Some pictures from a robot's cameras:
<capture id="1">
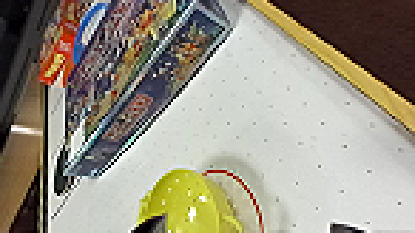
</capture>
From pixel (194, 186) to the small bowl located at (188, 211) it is 36 mm.
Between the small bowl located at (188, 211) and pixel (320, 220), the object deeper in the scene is the small bowl located at (188, 211).
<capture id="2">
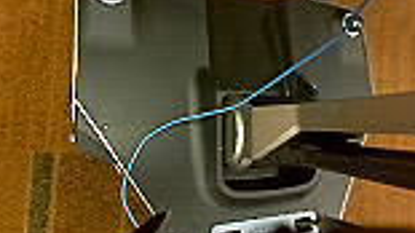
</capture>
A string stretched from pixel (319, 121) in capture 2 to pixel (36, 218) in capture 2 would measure 692 mm.
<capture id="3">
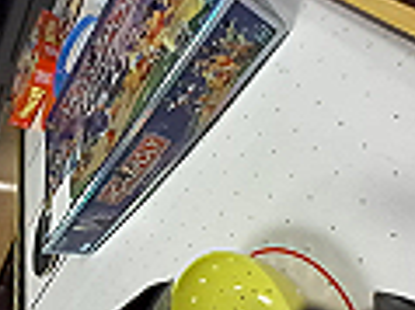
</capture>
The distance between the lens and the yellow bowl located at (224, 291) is 233 mm.
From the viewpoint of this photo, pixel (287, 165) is 240 mm away.
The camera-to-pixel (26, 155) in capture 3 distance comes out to 926 mm.
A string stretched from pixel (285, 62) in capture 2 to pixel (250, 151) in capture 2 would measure 273 mm.
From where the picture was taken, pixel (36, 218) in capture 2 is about 600 mm away.
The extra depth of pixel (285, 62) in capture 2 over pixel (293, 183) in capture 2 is 78 mm.
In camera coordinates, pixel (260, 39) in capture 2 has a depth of 534 mm.
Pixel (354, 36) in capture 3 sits 219 mm from the camera.
